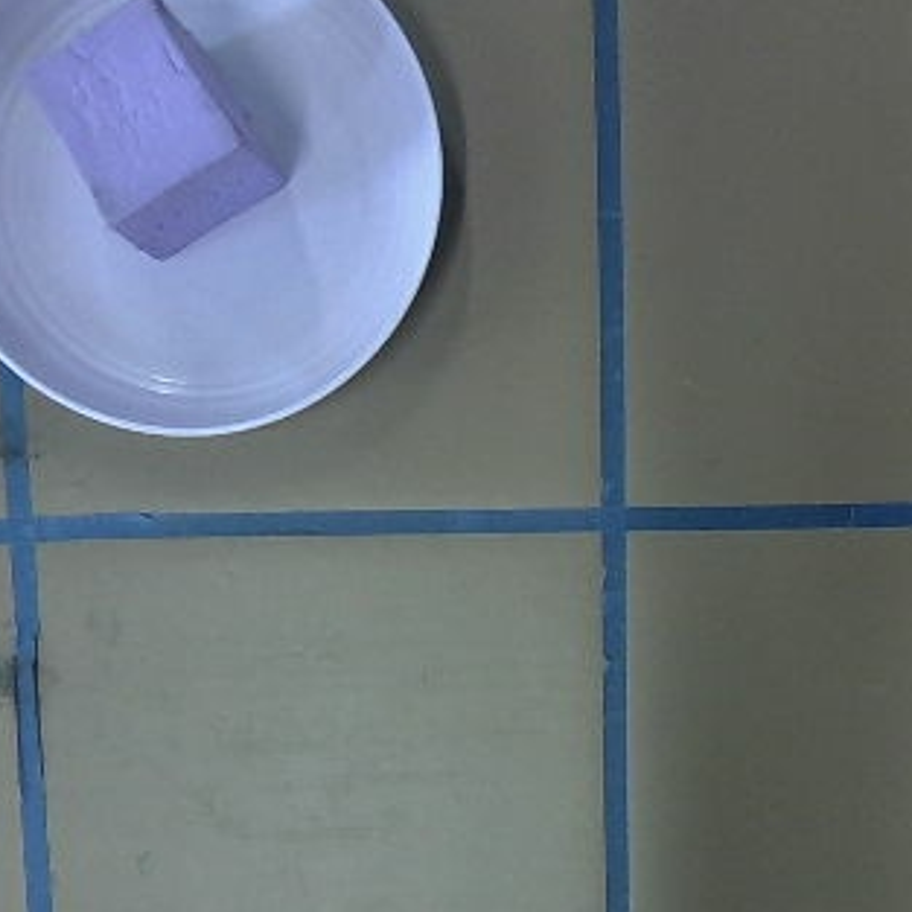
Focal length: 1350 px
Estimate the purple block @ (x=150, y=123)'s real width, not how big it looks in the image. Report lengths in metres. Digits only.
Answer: 0.057
